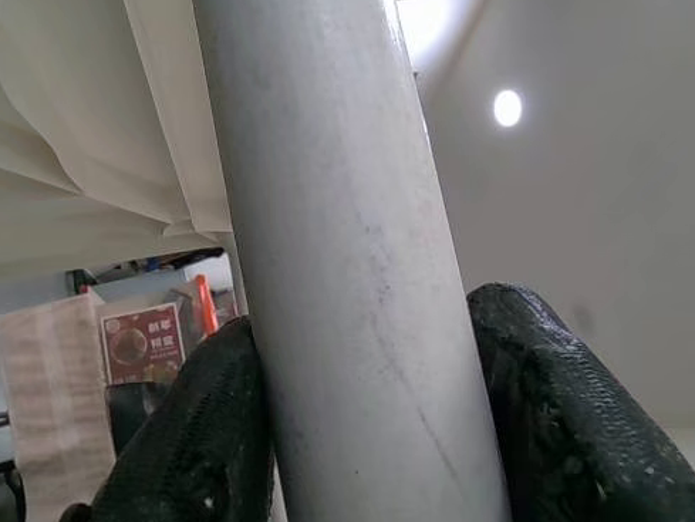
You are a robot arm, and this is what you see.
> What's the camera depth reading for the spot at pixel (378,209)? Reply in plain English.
Seen from the camera, the spot at pixel (378,209) lies at a depth of 7.2 centimeters.
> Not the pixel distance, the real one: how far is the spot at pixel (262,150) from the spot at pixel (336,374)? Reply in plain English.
The spot at pixel (336,374) lies at a distance from the spot at pixel (262,150) of about 3.1 centimeters.
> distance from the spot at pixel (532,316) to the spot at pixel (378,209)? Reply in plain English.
Measured in 3D, the distance from the spot at pixel (532,316) to the spot at pixel (378,209) is 2.5 centimeters.
